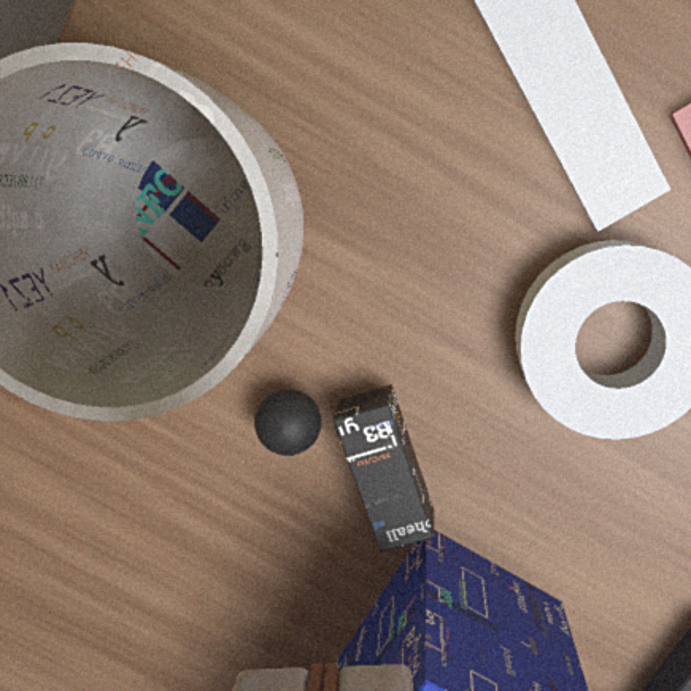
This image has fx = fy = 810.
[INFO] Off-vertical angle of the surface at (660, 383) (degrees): 89°
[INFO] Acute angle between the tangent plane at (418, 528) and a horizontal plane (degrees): 1°
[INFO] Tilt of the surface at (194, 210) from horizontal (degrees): 0°
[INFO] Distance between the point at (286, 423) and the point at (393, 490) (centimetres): 4.6 cm
